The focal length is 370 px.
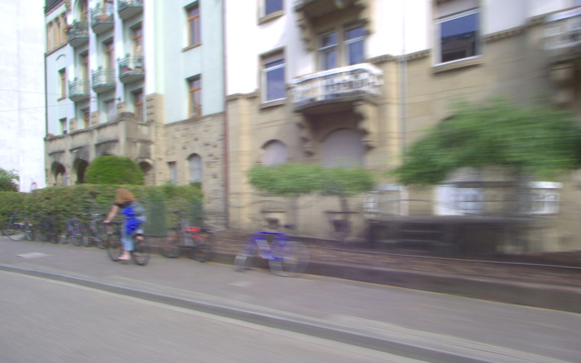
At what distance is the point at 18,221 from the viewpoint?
57.7 feet

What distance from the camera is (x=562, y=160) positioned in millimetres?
5051

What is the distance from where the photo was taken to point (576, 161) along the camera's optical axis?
5.07 meters

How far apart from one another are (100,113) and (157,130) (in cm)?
642

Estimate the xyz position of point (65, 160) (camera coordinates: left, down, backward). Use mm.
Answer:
(13330, -1176, -23106)

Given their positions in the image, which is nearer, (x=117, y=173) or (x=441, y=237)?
(x=441, y=237)

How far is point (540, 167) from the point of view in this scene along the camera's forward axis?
5.09 meters

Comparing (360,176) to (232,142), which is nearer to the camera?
(360,176)

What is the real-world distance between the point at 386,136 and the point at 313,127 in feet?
9.59

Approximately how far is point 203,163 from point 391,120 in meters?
9.75

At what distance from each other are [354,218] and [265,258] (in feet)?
19.3

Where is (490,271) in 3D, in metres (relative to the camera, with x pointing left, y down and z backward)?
(-3.12, 1.34, -5.48)

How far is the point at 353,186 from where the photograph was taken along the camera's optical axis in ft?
28.6

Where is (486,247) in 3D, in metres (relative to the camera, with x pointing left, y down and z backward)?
(-4.35, 1.40, -7.84)

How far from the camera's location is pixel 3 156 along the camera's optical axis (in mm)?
39337

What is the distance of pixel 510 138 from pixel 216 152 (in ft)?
46.2

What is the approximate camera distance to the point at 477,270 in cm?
562

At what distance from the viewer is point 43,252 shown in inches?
440

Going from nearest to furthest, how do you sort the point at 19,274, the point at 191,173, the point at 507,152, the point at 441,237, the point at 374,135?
the point at 507,152 → the point at 441,237 → the point at 19,274 → the point at 374,135 → the point at 191,173

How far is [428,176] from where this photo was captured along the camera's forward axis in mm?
6257

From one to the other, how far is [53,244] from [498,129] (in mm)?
13832

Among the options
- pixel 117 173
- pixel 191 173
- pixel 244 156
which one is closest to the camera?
pixel 117 173

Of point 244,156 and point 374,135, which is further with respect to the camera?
point 244,156
